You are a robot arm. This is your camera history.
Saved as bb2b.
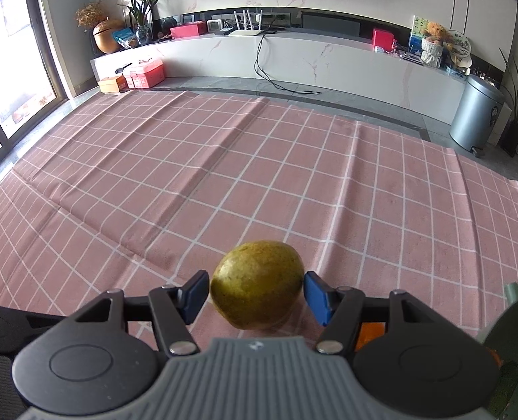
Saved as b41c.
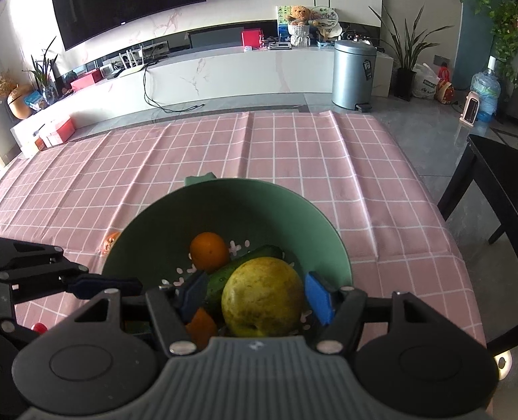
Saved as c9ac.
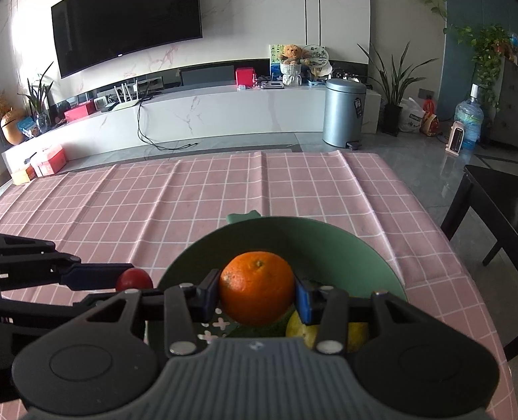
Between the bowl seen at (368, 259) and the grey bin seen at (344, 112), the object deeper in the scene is the grey bin.
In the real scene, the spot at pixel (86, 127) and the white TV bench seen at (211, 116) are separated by 3ft, point to point.
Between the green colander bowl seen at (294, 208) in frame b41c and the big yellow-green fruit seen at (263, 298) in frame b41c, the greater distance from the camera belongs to the green colander bowl.
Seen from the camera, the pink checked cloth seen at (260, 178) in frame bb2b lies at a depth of 1ft.
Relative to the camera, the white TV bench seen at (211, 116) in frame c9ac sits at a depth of 5ft.
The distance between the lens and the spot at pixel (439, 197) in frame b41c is 3ft.
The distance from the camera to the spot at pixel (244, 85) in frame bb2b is 5ft.
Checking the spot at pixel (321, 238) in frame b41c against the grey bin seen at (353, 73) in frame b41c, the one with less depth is the spot at pixel (321, 238) in frame b41c.
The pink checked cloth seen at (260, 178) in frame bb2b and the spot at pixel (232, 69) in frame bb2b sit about 5ft from each other.
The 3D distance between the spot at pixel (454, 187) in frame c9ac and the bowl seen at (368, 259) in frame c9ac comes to 5ft.
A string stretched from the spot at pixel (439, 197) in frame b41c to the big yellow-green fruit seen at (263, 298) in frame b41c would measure 3ft.
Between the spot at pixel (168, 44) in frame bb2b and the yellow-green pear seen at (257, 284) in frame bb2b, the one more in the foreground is the yellow-green pear seen at (257, 284) in frame bb2b.
